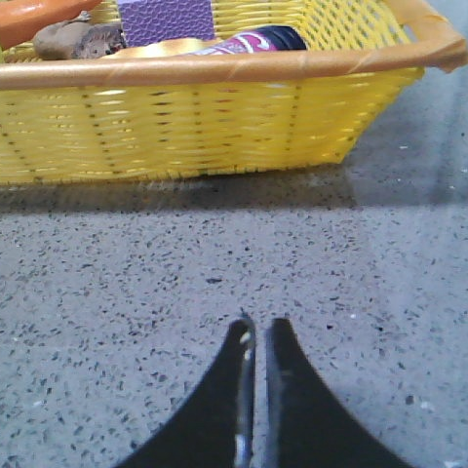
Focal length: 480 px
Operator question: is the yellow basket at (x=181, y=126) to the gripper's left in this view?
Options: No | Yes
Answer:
Yes
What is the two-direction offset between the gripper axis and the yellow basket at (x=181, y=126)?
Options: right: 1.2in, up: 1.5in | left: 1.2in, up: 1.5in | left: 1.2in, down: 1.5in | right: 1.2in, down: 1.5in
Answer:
left: 1.2in, up: 1.5in
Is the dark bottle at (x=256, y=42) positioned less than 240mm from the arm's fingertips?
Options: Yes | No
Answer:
Yes
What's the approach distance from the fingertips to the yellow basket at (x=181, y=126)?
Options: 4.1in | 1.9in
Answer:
4.1in
